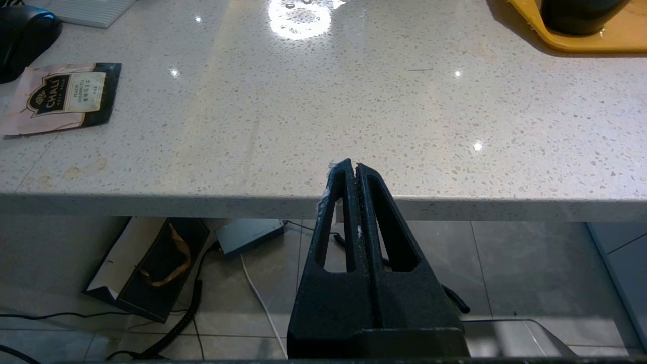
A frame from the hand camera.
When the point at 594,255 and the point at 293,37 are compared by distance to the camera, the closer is the point at 293,37.
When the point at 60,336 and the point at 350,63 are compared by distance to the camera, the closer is the point at 350,63.
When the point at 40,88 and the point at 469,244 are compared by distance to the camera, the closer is the point at 40,88.
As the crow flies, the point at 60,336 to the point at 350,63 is 122 centimetres.
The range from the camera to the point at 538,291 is 103 centimetres.
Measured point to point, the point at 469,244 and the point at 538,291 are 24 centimetres apart.
